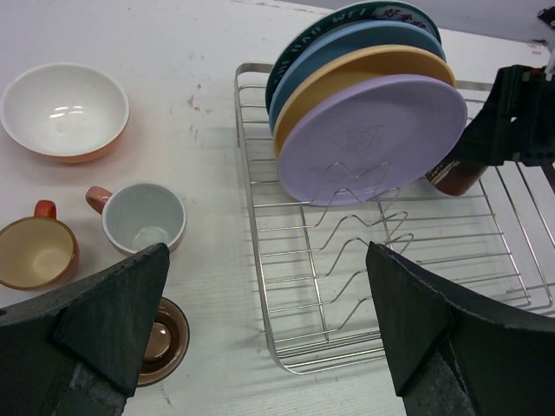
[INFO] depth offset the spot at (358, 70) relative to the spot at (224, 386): -4.5 centimetres
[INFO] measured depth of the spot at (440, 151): 37.4 centimetres
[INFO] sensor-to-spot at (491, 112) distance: 35.8 centimetres
